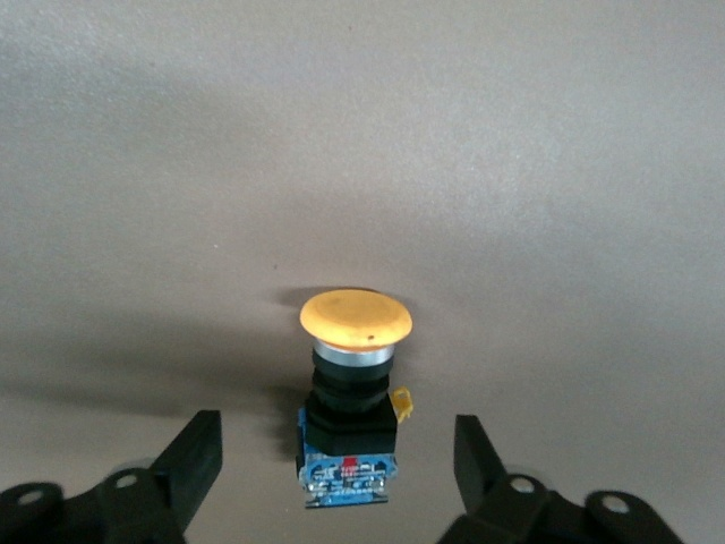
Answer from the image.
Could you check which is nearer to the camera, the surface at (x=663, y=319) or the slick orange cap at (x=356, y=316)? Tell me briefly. The slick orange cap at (x=356, y=316) is nearer the lens.
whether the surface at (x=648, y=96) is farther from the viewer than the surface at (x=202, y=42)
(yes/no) yes
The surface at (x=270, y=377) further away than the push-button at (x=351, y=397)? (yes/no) yes
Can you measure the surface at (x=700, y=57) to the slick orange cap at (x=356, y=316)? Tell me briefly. Around 166 mm.
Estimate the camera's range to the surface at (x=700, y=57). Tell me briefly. The camera is 169 mm from the surface at (x=700, y=57).
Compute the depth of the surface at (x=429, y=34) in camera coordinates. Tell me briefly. 150 mm or so.
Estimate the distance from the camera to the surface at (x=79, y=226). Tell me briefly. The depth is 148 mm.
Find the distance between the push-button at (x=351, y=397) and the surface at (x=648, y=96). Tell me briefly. 161 mm or so.
